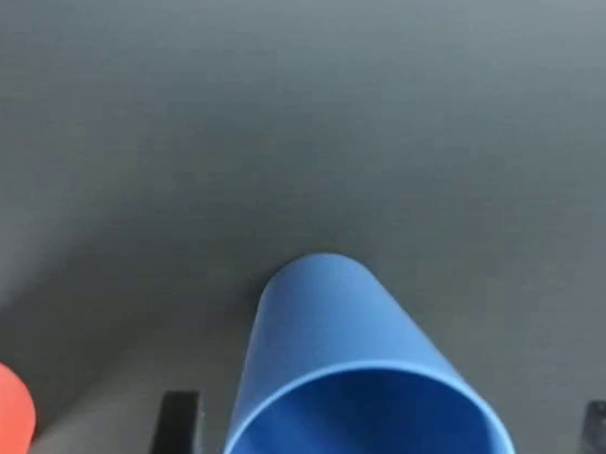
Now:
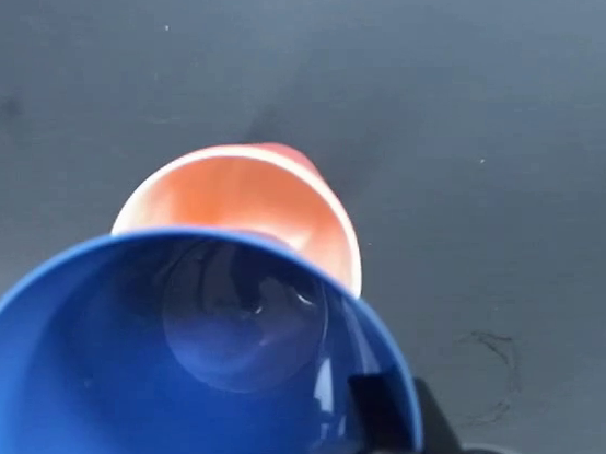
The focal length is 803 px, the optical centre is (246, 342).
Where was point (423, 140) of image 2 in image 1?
[146, 382]
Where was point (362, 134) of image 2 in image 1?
[83, 364]
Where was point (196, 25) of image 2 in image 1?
out of view
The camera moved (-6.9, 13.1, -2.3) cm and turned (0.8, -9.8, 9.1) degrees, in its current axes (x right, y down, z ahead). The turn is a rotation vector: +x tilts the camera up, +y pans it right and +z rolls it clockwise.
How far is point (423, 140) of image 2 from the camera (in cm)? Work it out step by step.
In image 1: (146, 382)
Lens distortion: small
Without the rotation = (146, 382) rotated by (-0.8, 9.8, -9.1) degrees = (292, 397)
Parallax in y = 397 - 140 = 257 px
Pixels from centre = 397 - 342 = 55 px
Depth = (focal length × move down - pixels from centre × move ahead) / parallax = (803 × 13.1 - 55 × (-2.3)) / 257 = (10519.3 - (-126.5)) / 257 = 10645.8 / 257 = 41.4 cm
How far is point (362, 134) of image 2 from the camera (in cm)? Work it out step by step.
In image 1: (83, 364)
Lens distortion: small
Without the rotation = (83, 364) rotated by (-0.8, 9.8, -9.1) degrees = (228, 389)
Parallax in y = 389 - 134 = 255 px
Pixels from centre = 389 - 342 = 47 px
Depth = (focal length × move down - pixels from centre × move ahead) / parallax = (803 × 13.1 - 47 × (-2.3)) / 255 = (10519.3 - (-108.1)) / 255 = 10627.4 / 255 = 41.7 cm
